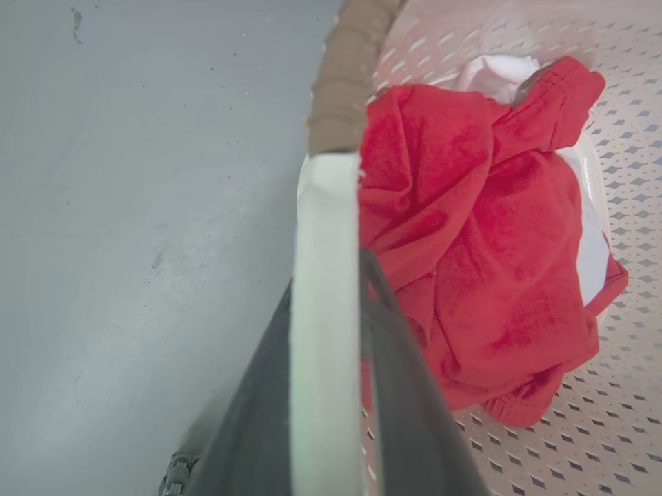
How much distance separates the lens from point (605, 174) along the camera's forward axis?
0.274 metres

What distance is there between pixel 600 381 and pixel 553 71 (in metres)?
0.223

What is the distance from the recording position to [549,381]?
8.12 inches

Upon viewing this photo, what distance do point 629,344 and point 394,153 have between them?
257 mm

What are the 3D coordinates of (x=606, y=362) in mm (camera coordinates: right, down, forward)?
(218, 92, 253)

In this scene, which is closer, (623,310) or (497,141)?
(497,141)

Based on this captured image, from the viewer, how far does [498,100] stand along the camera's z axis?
194mm

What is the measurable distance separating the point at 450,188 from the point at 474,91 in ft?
0.219

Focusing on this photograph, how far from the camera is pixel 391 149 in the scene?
0.180 metres

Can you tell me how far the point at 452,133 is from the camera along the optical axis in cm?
17.4

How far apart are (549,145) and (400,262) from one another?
0.410 feet

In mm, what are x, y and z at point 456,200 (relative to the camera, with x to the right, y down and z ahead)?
(65, -24, 170)

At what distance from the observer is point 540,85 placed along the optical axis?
179 millimetres

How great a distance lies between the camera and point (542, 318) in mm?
194

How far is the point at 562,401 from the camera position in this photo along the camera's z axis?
0.743 ft

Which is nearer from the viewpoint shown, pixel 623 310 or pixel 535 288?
pixel 535 288

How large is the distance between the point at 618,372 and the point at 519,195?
0.589 ft

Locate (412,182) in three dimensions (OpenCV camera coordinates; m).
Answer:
(0.044, -0.036, 0.179)

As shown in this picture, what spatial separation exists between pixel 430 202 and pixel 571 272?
0.106m

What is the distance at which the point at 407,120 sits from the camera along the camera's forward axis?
0.178 metres
